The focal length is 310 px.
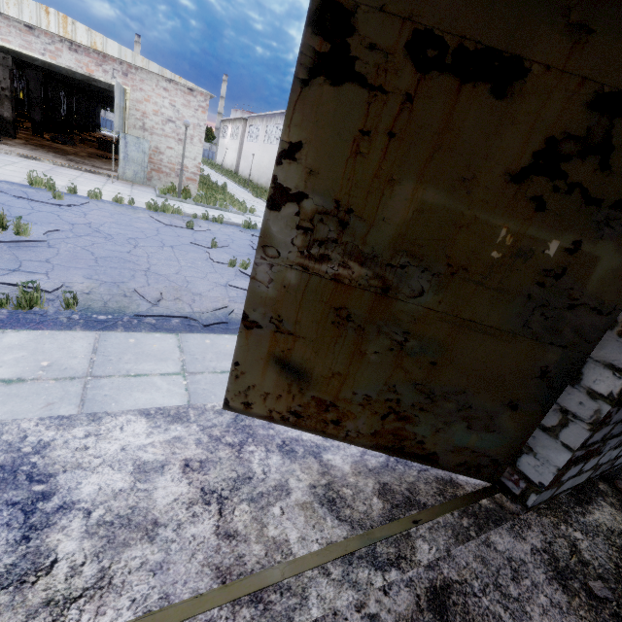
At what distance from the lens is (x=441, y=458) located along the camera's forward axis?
9.88 ft

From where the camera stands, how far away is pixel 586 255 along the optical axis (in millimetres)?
2230

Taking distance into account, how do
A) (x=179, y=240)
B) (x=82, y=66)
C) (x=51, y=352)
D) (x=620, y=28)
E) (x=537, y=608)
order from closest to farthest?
(x=620, y=28) → (x=537, y=608) → (x=51, y=352) → (x=179, y=240) → (x=82, y=66)

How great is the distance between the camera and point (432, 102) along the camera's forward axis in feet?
6.44

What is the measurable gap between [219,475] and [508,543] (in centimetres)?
245

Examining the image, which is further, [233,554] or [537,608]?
[537,608]

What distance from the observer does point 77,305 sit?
15.0 ft

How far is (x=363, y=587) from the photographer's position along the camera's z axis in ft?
6.48

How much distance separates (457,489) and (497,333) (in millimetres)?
1574

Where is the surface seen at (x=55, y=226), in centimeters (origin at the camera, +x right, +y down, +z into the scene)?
(-587, -193, 716)

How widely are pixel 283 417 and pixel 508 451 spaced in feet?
7.04

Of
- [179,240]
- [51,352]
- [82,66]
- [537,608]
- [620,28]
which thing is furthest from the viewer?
[82,66]

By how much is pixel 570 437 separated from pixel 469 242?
188 cm

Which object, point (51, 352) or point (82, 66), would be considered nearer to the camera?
point (51, 352)

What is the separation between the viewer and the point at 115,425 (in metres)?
2.93

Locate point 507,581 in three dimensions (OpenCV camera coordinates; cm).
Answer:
(144, 198, 228)

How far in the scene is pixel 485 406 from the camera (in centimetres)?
276

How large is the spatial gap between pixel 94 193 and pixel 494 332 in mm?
12590

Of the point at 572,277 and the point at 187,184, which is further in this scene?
the point at 187,184

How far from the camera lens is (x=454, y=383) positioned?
8.85 ft

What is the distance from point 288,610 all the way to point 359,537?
0.67 meters

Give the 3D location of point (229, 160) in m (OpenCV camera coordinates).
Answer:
(-13.46, -24.91, 51.59)

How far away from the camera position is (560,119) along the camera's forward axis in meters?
1.95
